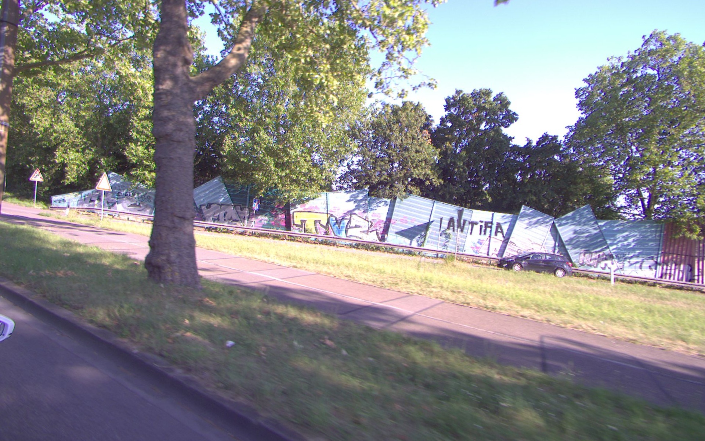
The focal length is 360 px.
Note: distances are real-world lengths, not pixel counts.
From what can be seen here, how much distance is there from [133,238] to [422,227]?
20.3 m

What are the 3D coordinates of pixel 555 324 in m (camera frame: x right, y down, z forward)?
(4.28, 1.92, 7.71)

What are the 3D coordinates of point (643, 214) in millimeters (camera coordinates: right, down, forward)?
(22159, -1188, 27717)

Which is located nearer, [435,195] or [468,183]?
[435,195]

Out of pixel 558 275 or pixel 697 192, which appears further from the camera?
pixel 697 192

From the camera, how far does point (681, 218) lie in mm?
25521

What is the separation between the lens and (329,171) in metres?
31.4

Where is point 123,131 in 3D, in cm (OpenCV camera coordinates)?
(-2016, -831, 3165)

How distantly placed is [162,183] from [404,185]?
1086 inches

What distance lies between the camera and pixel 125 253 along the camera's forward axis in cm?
1071

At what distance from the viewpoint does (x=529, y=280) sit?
18.3m

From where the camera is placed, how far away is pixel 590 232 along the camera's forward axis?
27.9m

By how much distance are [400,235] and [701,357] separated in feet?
74.8

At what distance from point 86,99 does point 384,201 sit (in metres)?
29.8

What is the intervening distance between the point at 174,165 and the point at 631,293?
20745 mm

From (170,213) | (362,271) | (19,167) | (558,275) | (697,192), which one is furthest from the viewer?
(19,167)

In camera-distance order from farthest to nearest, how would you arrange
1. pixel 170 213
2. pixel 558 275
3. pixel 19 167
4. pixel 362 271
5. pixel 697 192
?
1. pixel 19 167
2. pixel 697 192
3. pixel 558 275
4. pixel 362 271
5. pixel 170 213

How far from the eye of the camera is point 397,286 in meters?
10.0

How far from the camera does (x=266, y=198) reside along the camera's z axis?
30080mm

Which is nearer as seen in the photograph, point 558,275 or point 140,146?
point 558,275

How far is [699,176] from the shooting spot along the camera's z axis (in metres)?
26.7

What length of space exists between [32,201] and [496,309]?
142 feet

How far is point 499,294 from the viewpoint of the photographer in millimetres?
10627
